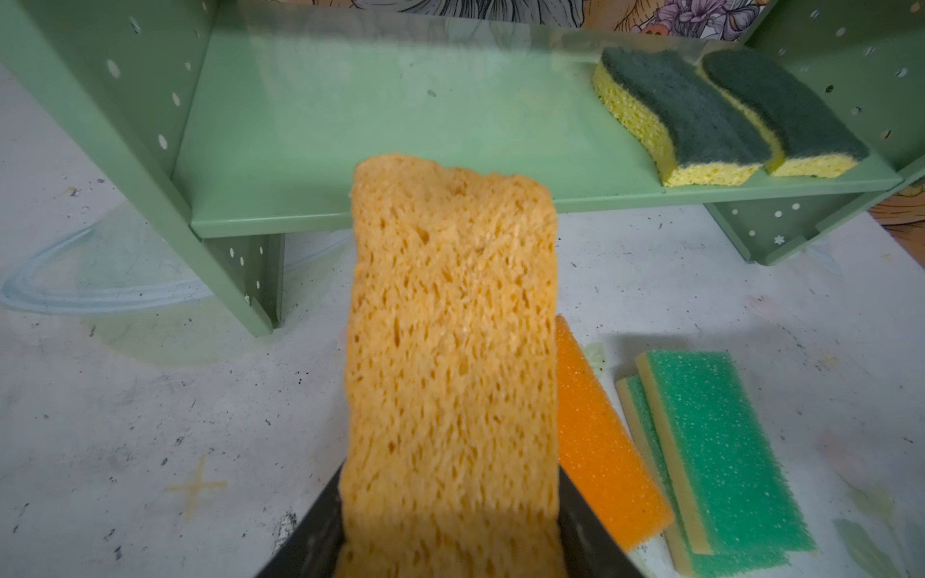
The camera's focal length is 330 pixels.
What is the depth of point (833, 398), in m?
0.296
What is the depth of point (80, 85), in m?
0.092
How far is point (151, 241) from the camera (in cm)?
26.6
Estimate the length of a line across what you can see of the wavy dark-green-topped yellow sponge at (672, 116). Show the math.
Real span ≈ 12.1 cm
Edges: (609, 47), (735, 184)
Apparent span = √((735 − 609)² + (184 − 47)²) = 186 px
